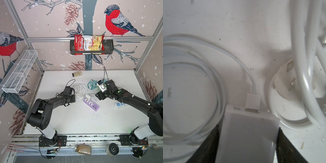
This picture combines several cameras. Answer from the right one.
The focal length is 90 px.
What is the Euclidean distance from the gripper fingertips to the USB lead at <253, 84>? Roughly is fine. approx 2 inches
